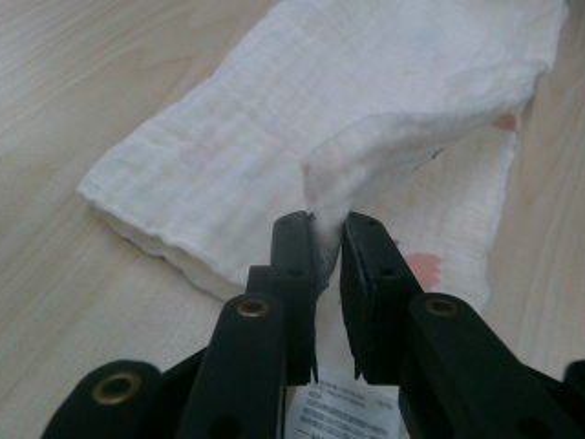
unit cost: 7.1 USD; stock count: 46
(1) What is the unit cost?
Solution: The unit cost is 7.1 USD.
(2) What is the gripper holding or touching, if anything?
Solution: It is holding a pinched piece of the white cloth.
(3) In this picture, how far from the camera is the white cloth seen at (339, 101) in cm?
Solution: The range from the camera to the white cloth seen at (339, 101) is 18 centimeters.
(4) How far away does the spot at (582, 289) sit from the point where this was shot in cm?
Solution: The camera is separated from the spot at (582, 289) by 15 centimeters.
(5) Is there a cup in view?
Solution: No, there is no cup in view.
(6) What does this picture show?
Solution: A black two-fingered gripper is pinching part of a folded white cloth with a few reddish patches, which lies on a light wood-look surface with a printed white label near the bottom.
